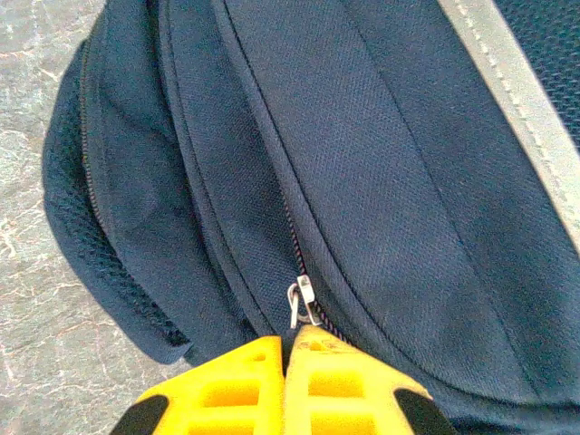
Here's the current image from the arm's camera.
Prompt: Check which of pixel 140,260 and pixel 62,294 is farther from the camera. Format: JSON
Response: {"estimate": "pixel 62,294"}

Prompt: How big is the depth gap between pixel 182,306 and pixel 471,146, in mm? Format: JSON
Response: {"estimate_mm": 20}

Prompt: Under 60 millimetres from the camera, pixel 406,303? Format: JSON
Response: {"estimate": false}

